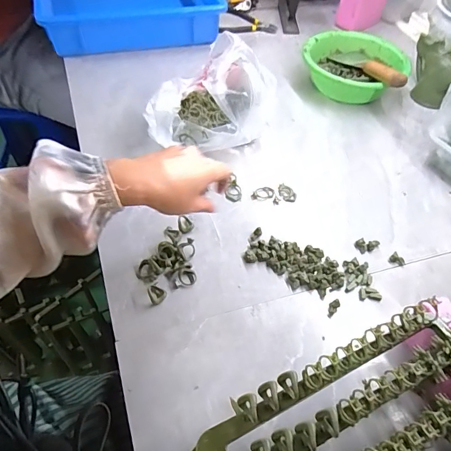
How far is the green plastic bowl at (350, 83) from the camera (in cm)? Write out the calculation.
Edges: (302, 55), (411, 68)
Physical span: about 21.9 cm
Span in pixels = sqrt((411 - 302)^2 + (68 - 55)^2) = 110 px
Focal length: about 370 px
Distance from the camera = focal length * physical span / span in pixels = 370 * 21.9 / 110 = 73.7 cm
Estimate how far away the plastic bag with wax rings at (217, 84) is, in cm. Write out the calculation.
Edges: (160, 145), (257, 58)
Physical span: about 21.3 cm
Span in pixels = sqrt((257 - 160)^2 + (145 - 58)^2) = 130 px
Distance from the camera = focal length * physical span / span in pixels = 370 * 21.3 / 130 = 60.6 cm
